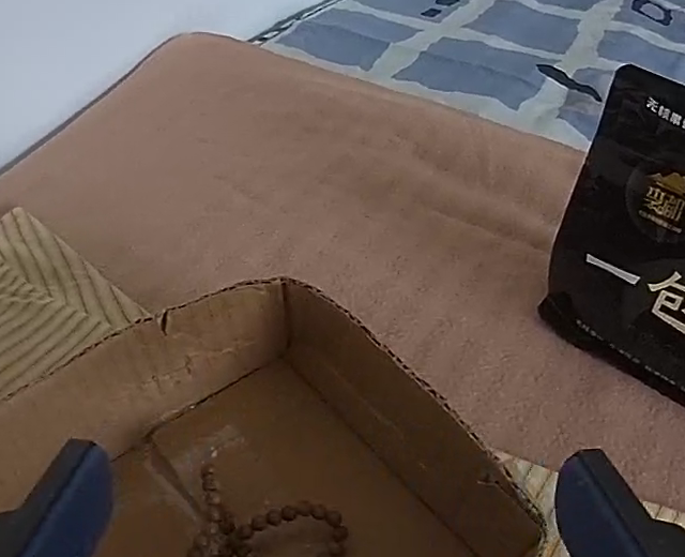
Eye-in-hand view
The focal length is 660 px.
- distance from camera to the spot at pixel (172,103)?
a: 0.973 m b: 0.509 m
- b
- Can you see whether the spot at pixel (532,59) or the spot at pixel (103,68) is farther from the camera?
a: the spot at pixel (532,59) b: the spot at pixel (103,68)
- a
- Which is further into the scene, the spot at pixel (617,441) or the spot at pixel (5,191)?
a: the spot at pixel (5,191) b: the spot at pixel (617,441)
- a
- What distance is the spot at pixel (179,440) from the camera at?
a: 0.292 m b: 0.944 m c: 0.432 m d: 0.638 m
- a
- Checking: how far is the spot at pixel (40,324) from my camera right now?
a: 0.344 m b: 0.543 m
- a
